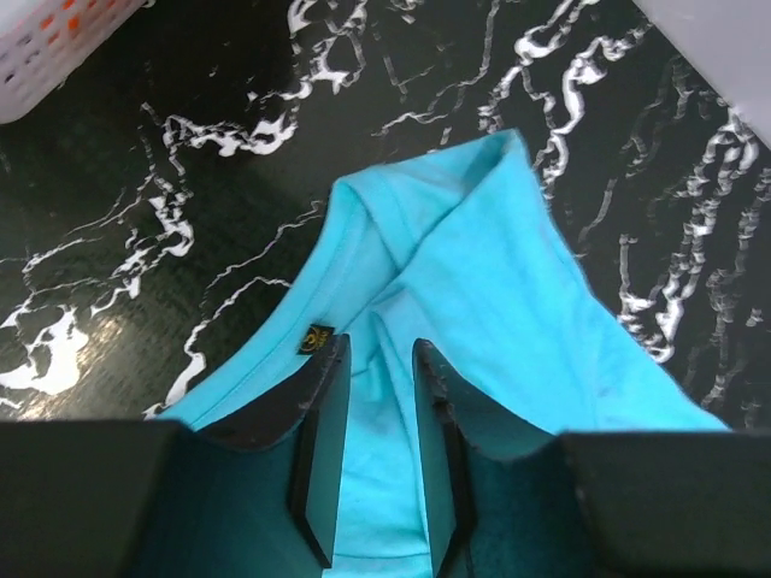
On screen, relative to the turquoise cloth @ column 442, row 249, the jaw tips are lower.
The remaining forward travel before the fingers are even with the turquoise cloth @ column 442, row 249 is 0.109 m.
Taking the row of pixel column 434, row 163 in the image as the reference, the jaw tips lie below it.
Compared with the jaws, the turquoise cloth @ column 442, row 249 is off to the right.
